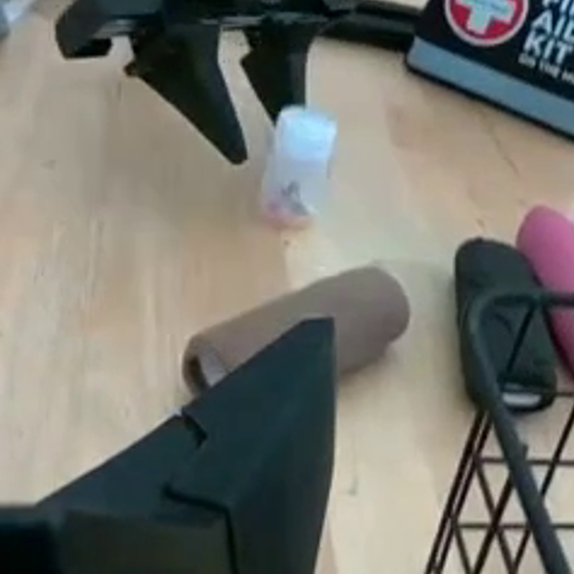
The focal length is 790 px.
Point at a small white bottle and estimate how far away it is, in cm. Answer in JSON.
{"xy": [294, 187], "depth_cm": 42.8}
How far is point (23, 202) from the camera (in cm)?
39.1
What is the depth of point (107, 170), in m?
0.435
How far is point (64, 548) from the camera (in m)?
0.035
